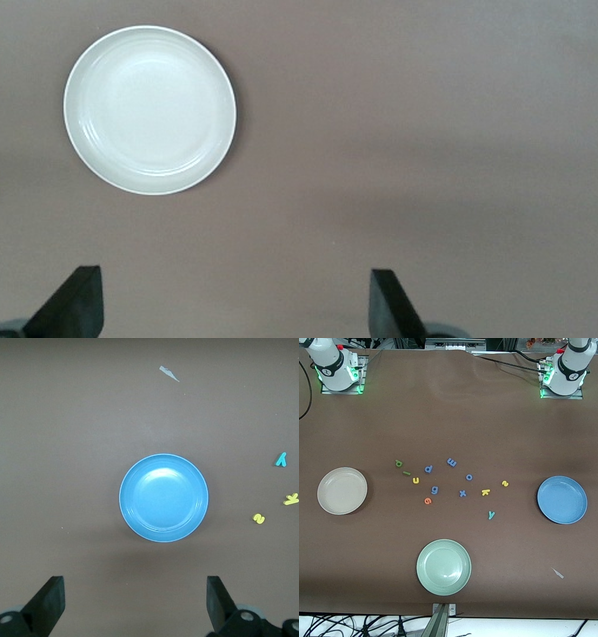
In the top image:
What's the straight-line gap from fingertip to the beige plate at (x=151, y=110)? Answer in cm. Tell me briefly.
Roughly 40.7 centimeters.

